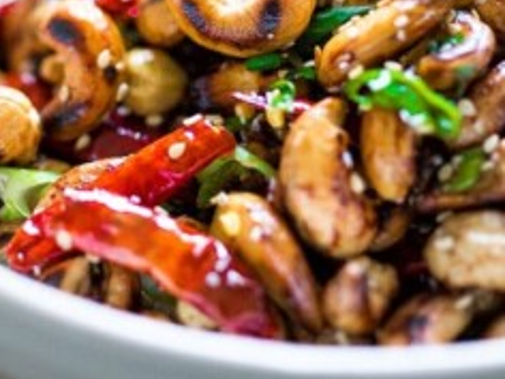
Q: Teleop here, how wide is the dried red chili pepper seen at 159,255 so I can set the jaws?
A: 0.4 inches
Q: need width of the cashew nut seen at 326,183
A: 0.5 inches
Q: Give the true size of the cashew nut seen at 326,183 along its longest axis.
A: 1.0 inches
Q: Guess how far the sliced green onion seen at 1,187 is from the lens.
[A] 33.3 inches [B] 15.8 inches [C] 70.1 inches [D] 147.5 inches
A: B
Q: Estimate depth: the dried red chili pepper seen at 159,255.
[A] 14.4 inches [B] 20.2 inches
A: A
Q: Any idea how far the cashew nut seen at 326,183 is from the sliced green onion seen at 1,187?
[A] 4.5 inches [B] 0.9 inches [C] 2.7 inches [D] 1.6 inches
A: C
